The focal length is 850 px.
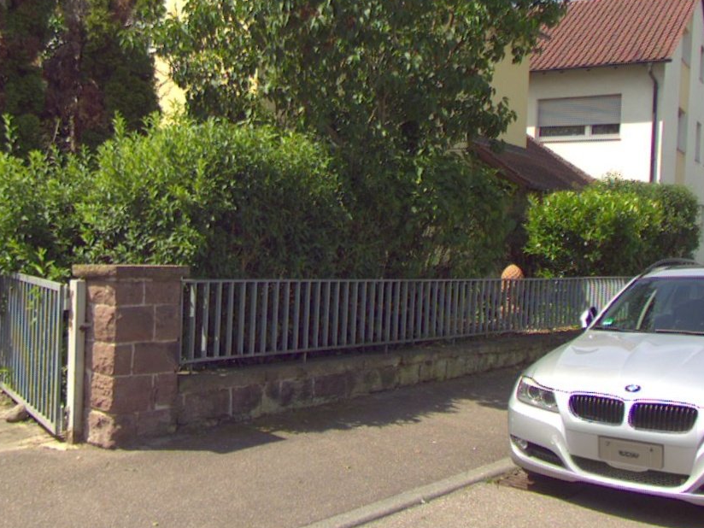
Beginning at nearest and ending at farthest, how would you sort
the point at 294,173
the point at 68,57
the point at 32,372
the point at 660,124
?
the point at 32,372 < the point at 294,173 < the point at 68,57 < the point at 660,124

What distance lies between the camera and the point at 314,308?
25.3 ft

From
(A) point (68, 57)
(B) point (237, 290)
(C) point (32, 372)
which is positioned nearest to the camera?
(C) point (32, 372)

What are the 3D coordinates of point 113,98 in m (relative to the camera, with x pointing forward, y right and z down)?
(8.82, -2.55, -1.72)

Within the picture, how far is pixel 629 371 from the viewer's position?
17.8 ft

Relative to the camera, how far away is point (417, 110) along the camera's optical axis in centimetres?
1017

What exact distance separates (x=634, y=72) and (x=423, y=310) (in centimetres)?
2054

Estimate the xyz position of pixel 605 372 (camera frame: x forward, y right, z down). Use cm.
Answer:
(551, 147, 62)

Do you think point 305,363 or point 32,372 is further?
point 305,363

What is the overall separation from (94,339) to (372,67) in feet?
14.1

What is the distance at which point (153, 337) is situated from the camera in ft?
19.0

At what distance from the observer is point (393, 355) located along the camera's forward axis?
8.23 m

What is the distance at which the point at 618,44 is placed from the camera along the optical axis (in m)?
27.9

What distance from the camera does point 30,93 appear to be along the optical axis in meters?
8.24

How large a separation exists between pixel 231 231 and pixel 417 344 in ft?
9.26

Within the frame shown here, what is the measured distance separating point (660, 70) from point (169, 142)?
22.9 m

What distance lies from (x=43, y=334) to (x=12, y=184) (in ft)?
4.34

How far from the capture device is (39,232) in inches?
269

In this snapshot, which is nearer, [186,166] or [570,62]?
[186,166]

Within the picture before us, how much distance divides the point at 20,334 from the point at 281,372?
2.18 m

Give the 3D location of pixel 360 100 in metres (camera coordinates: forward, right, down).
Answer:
(8.63, 0.07, -1.57)

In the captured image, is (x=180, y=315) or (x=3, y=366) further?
(x=3, y=366)

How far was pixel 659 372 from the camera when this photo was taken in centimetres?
535
